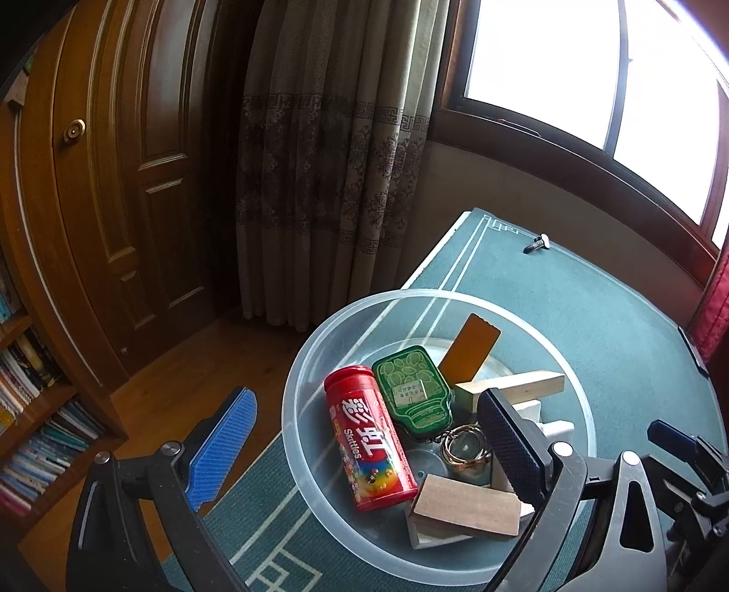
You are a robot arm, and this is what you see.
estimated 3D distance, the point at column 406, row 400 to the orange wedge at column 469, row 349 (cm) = 7.2
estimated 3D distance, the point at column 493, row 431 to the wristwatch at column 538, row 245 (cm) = 48.2
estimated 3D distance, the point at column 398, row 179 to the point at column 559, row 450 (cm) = 83.6
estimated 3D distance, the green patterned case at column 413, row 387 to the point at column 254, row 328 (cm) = 109.9
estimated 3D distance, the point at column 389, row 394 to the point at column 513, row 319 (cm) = 13.7
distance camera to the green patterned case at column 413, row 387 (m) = 0.173
